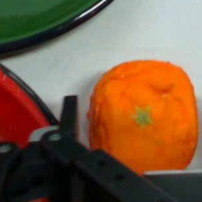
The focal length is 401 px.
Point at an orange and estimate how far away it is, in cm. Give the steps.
Position in the image: (143, 101)
Opposite edges: (88, 119), (197, 114)
Apparent size = √((197 − 88)² + (119 − 114)²) = 109 px
Real size ≈ 5.8 cm
Distance from the camera = focal length × real size / apparent size = 401 × 5.8 / 109 = 21.3 cm
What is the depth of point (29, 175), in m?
0.13
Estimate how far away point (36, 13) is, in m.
0.26
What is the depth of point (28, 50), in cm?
26.5
